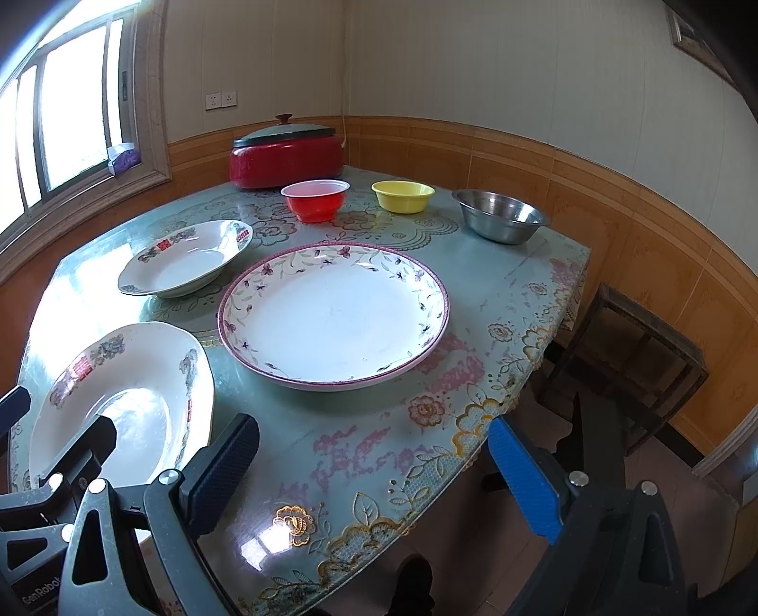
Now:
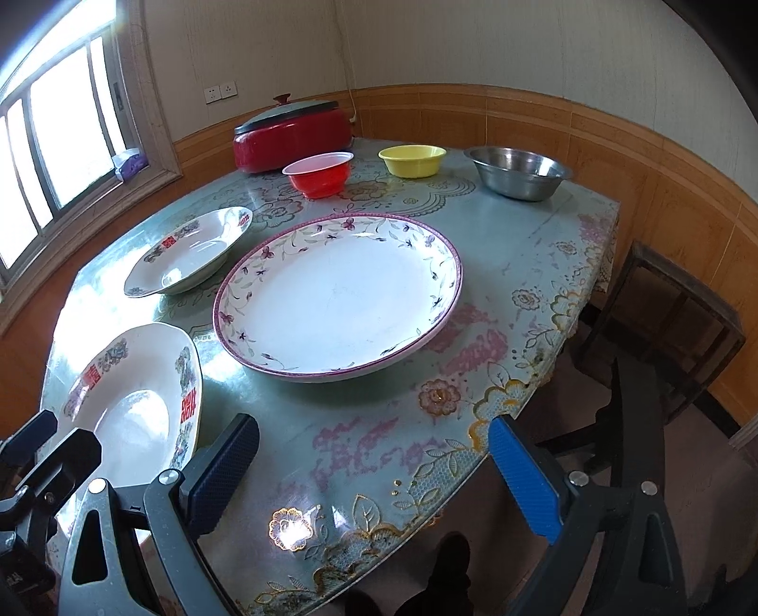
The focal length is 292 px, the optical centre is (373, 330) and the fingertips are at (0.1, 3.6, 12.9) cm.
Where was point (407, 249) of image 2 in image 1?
[398, 280]
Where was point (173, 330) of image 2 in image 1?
[177, 331]
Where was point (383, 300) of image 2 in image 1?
[376, 324]
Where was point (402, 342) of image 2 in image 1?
[395, 362]
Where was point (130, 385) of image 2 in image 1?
[124, 382]
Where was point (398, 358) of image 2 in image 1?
[392, 375]
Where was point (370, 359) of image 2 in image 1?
[368, 374]
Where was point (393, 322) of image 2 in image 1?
[386, 344]
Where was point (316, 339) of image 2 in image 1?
[315, 354]
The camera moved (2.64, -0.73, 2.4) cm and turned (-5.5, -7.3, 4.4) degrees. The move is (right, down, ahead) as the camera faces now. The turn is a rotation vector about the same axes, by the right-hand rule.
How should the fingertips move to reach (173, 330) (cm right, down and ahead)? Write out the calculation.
In image 1: (177, 331)
Lens distortion: too large to triangulate
Depth ≈ 19.2 cm
Right of the camera ≈ -15.8 cm
Down from the camera ≈ 0.0 cm
Offset = (right, down, depth) - fingertips = (-15.8, 0.0, 19.2) - (0.1, 3.6, 12.9) = (-15.9, -3.6, 6.3) cm
If I closed now, would that point be between the fingertips? no
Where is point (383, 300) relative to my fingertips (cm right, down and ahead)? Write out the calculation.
In image 1: (376, 324)
Lens distortion: small
Corrected for the turn = (376, 324) rotated by (5.5, 7.3, -4.4) degrees = (412, 294)
Parallax in x = 412 - 383 = 29 px
Pixels from centre = 412 - 373 = 39 px
Depth = (focal length · move right - pixels from centre · move ahead) / parallax = (292 · 2.64 - 39 · 2.4) / 29 = (770.88 - 93.6) / 29 = 677.28 / 29 = 23.4 cm
Right of the camera = (x - centre x) · depth / focal length = (383 - 373) · 23.4 / 292 = 0.8 cm
Down from the camera = (y - centre y) · depth / focal length = (300 - 330) · 23.4 / 292 = -2.4 cm
Offset = (right, down, depth) - fingertips = (0.8, -2.4, 23.4) - (0.1, 3.6, 12.9) = (0.7, -6.0, 10.5) cm
If I closed now, would that point be between the fingertips? no
